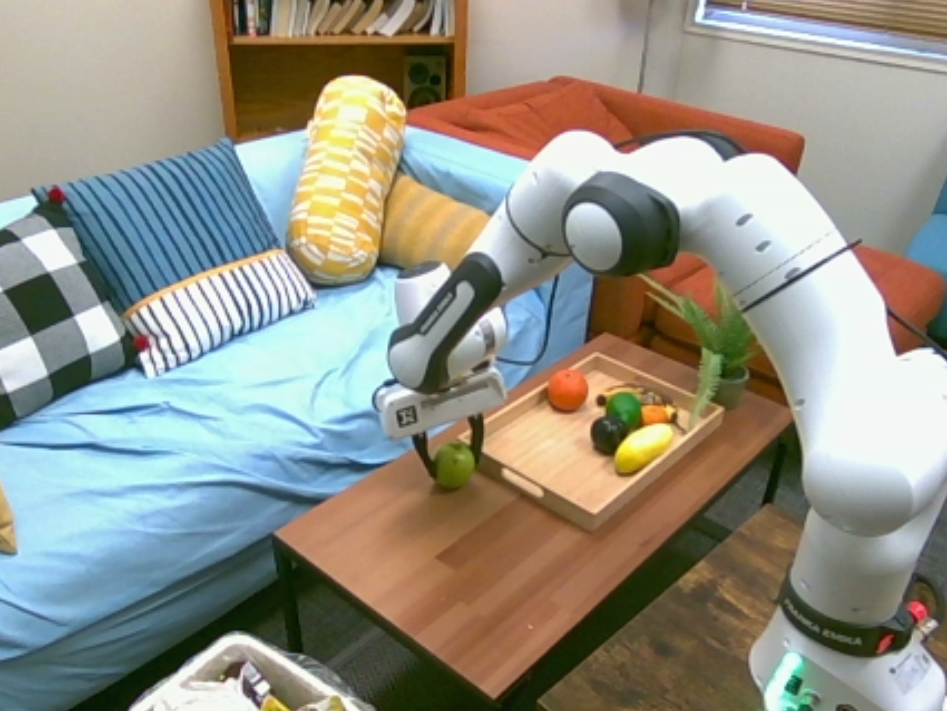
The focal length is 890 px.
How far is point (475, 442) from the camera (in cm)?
141.3
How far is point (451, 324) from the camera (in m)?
1.090
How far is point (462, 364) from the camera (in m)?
1.178
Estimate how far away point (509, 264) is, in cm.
102.2
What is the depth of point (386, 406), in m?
1.324
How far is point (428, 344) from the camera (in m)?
1.127
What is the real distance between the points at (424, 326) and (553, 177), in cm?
26.6
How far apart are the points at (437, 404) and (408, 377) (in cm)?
18.8
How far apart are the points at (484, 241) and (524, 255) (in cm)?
5.4
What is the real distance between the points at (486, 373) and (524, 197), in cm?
39.8
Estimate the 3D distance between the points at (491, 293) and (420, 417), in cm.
35.7
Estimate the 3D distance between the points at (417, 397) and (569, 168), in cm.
49.5
